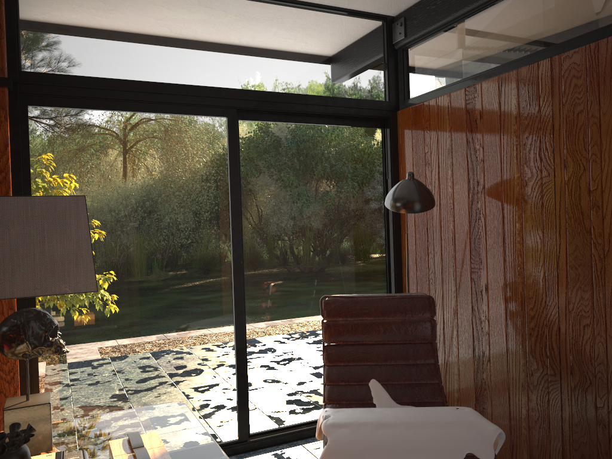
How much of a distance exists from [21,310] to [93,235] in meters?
1.14

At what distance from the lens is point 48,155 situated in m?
2.55

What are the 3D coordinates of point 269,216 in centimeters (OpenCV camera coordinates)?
(-21, -8, 309)

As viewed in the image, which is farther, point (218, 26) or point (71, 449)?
point (218, 26)

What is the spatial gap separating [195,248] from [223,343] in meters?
0.55

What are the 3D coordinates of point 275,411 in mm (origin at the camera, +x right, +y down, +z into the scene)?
(-177, 1066, 3104)

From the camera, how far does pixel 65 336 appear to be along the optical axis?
8.46 feet

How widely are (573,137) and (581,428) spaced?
1255 mm

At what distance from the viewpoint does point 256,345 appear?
3054mm

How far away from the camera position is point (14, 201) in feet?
4.69

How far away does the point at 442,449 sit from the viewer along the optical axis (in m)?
1.78

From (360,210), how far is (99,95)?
5.39 feet

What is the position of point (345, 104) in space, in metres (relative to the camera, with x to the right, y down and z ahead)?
(0.24, -0.77, 3.25)

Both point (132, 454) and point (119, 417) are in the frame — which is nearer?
point (132, 454)

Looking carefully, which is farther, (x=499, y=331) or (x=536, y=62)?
(x=499, y=331)

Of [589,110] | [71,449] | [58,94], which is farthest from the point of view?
[58,94]

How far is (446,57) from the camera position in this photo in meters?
3.03

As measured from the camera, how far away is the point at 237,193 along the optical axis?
2957mm

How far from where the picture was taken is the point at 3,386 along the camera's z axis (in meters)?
2.39

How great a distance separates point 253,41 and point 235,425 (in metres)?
2.16

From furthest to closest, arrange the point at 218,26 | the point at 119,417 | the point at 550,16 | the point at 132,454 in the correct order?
the point at 218,26 → the point at 550,16 → the point at 119,417 → the point at 132,454

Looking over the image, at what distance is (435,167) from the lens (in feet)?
10.1

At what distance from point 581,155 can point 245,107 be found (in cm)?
171
